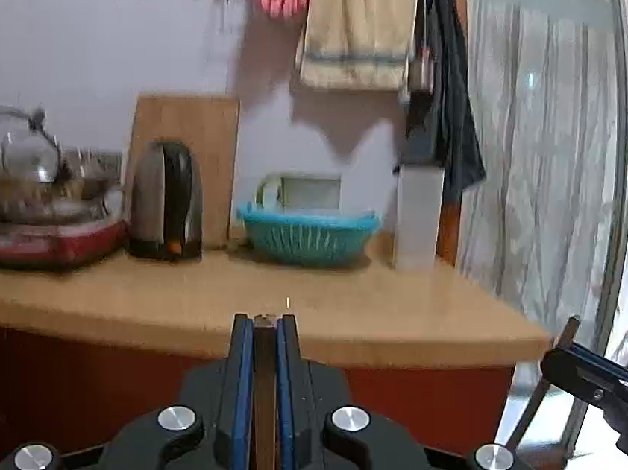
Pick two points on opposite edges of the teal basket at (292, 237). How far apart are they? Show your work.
Physical size ~ 23.3 cm
Opposite edges: (247, 233), (367, 241)
Apparent size = sqrt((367 - 247)**2 + (241 - 233)**2) = 120 px
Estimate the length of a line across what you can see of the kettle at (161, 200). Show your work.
Physical size ~ 13.9 cm
Opposite edges: (130, 200), (201, 200)
Apparent size = 201 - 130 = 71 px
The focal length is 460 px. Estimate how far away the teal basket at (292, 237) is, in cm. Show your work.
Depth = focal length * physical size / apparent size = 460 * 23.3 / 120 = 89.3 cm
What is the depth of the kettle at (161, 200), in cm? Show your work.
Depth = focal length * physical size / apparent size = 460 * 13.9 / 71 = 90.1 cm
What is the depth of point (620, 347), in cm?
134.2
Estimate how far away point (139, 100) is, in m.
1.08
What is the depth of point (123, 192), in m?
1.02
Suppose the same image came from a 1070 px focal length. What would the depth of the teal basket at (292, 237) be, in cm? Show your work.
Depth = focal length * physical size / apparent size = 1070 * 23.3 / 120 = 207.8 cm
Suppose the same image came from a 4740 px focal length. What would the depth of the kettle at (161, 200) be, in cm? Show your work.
Depth = focal length * physical size / apparent size = 4740 * 13.9 / 71 = 928.0 cm
